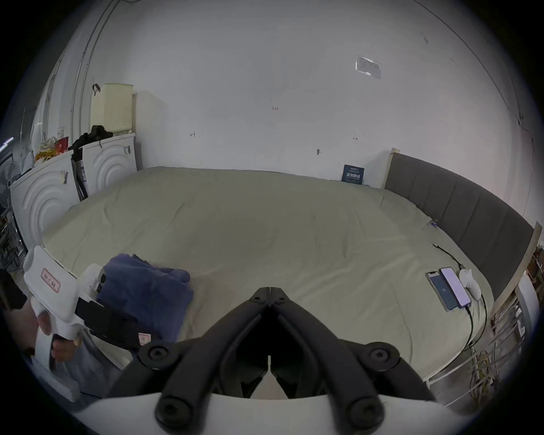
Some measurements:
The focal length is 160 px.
**Question:** Between the surface at (390, 164) and the surface at (375, 286), what's closest to the camera?
**Answer:** The surface at (375, 286).

**Question:** How far are the surface at (275, 164) and the surface at (216, 155) from each other?
**Answer:** 46.4 cm.

**Question:** What's the front-to-back distance from the surface at (155, 199) to the surface at (187, 142), relative to the camera?
**Answer:** 53.5 cm.

**Question:** In this picture, how far from the camera is the surface at (359, 171)?
**Answer:** 111.6 cm.

**Question:** I'd like the distance from the camera to the surface at (216, 155).
**Answer:** 115.0 cm.

**Question:** distance camera the surface at (275, 164)
**Answer:** 115.3 cm.

**Question:** Estimate the true distance between the surface at (359, 171) and the surface at (155, 199).
**Answer:** 133.7 cm.

